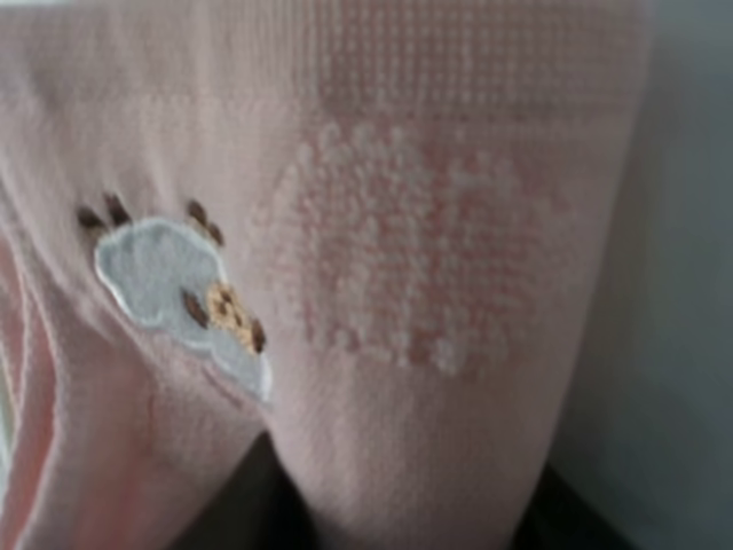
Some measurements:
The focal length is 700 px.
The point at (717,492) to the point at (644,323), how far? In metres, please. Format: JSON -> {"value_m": 0.028}
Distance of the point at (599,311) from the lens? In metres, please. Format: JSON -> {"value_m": 0.111}
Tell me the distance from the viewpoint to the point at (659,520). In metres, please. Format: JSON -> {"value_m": 0.113}
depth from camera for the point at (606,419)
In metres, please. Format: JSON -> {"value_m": 0.114}
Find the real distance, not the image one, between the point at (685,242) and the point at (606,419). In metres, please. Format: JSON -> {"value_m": 0.032}
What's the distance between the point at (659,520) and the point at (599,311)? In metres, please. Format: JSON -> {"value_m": 0.036}
